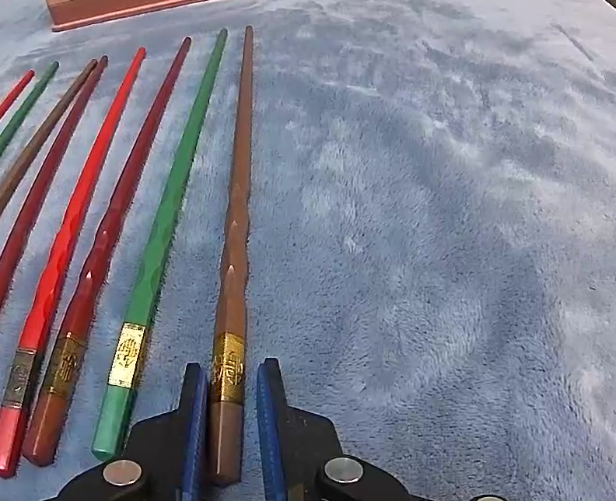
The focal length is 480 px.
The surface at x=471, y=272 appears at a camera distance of 0.14 m.
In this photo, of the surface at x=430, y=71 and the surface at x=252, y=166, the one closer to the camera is the surface at x=252, y=166.
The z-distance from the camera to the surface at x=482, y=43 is 0.24 m.
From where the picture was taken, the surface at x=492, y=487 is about 0.10 m away.
